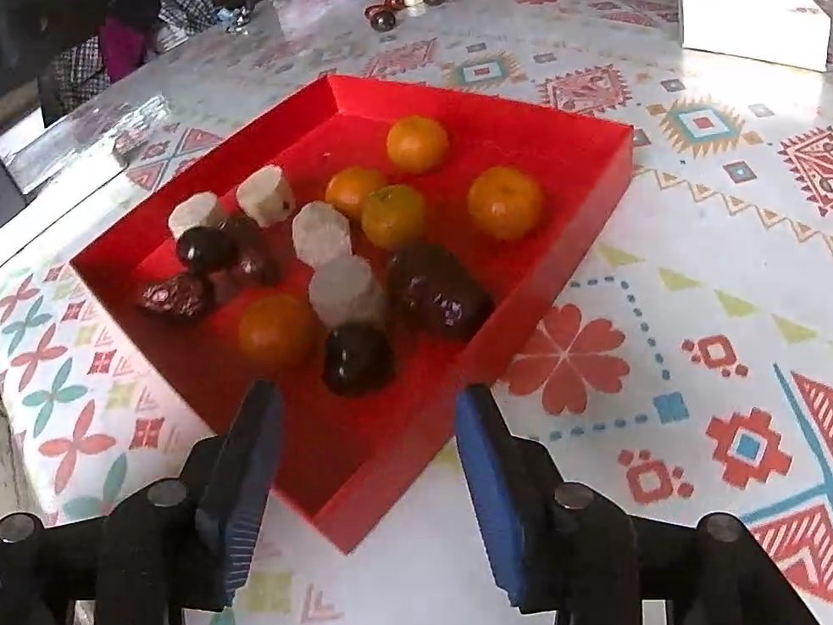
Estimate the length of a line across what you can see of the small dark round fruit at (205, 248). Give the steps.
True size ≈ 3.0 cm
Edge pixels: (178, 257), (235, 240)
Apparent size = √((235 - 178)² + (257 - 240)²) = 59 px
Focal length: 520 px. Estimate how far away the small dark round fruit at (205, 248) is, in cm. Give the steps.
Distance = focal length × true size / apparent size = 520 × 3.0 / 59 = 26.4 cm
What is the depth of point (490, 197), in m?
0.231
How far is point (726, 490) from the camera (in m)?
0.134
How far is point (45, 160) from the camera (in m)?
0.566
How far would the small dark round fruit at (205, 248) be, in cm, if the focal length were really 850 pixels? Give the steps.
Distance = focal length × true size / apparent size = 850 × 3.0 / 59 = 43.2 cm
